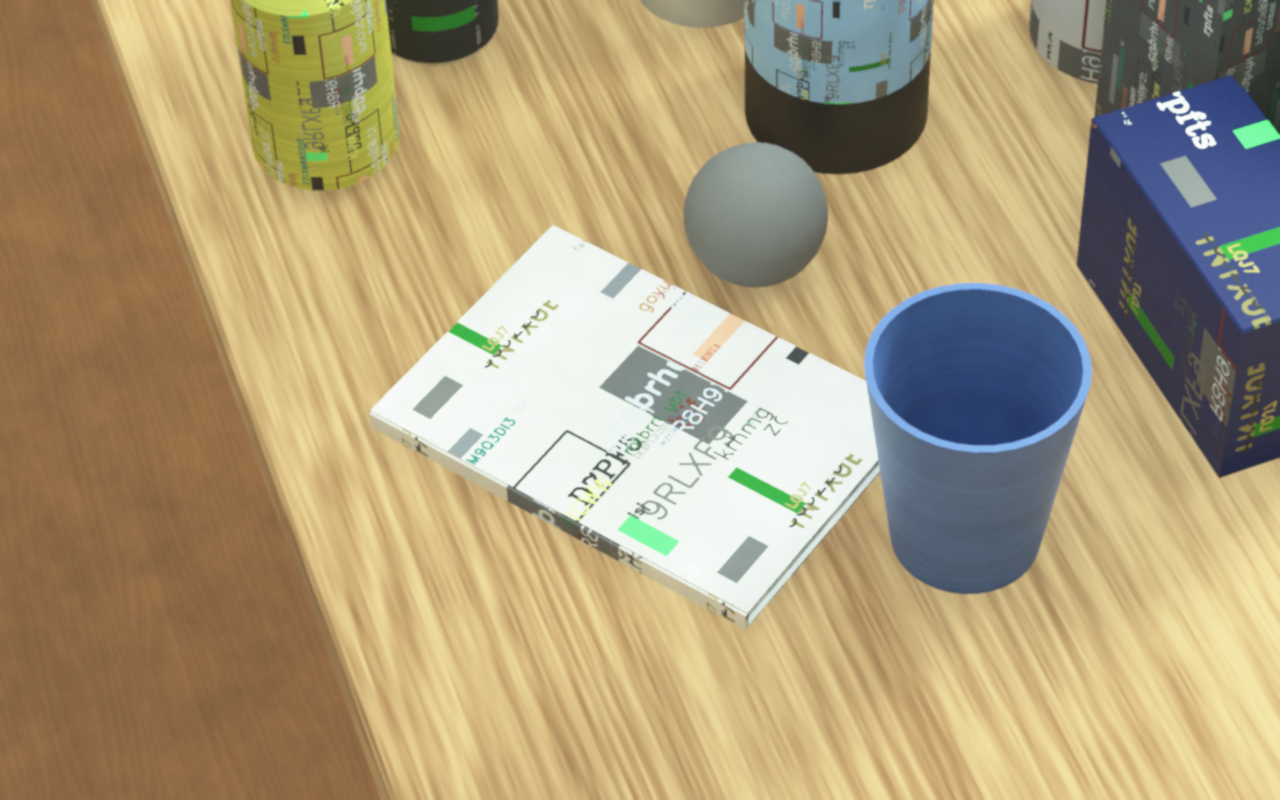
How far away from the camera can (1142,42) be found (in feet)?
4.519

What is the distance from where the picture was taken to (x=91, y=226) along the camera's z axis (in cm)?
268.3

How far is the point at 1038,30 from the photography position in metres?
1.449

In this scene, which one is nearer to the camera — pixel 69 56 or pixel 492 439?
pixel 492 439

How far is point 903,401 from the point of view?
126.9 cm

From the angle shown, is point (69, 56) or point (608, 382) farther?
point (69, 56)

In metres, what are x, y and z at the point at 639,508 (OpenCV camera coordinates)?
(0.000, 0.040, 1.295)

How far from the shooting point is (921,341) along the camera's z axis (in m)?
1.258

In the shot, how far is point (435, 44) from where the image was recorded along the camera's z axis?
1.454m

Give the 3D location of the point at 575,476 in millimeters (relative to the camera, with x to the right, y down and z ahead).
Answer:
(-24, 29, 1306)

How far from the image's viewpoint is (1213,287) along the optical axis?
126.2cm

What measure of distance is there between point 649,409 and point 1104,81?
24.4cm

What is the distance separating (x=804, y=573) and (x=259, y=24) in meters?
0.302

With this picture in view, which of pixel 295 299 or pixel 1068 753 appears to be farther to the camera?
pixel 295 299

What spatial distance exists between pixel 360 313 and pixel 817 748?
274 mm

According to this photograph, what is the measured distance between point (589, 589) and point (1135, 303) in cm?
24.0

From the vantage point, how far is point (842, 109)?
1.392 metres
